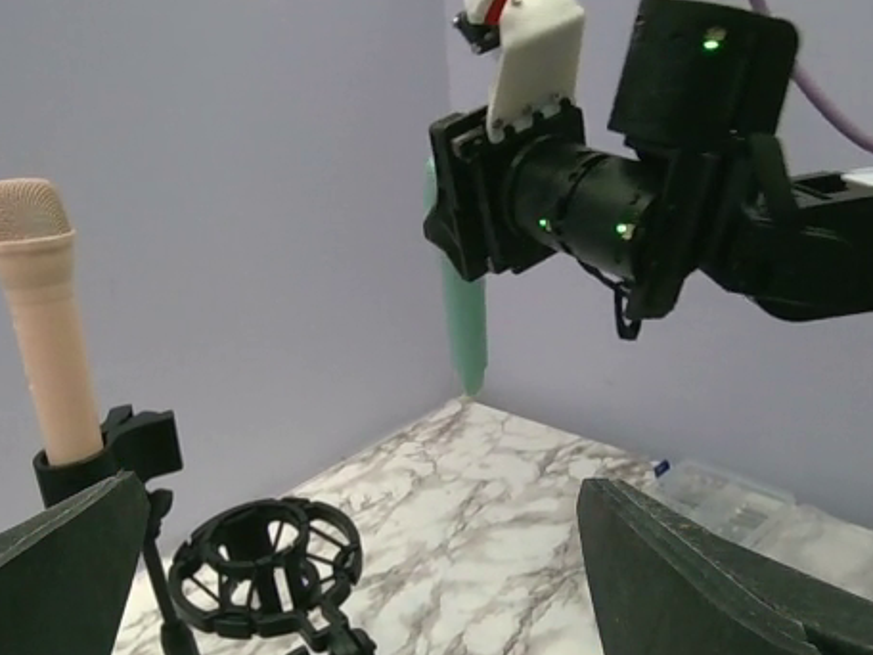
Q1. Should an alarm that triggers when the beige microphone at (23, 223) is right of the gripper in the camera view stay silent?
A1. yes

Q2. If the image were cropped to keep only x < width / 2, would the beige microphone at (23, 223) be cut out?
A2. no

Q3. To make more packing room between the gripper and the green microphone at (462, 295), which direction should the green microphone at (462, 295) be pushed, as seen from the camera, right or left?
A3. right

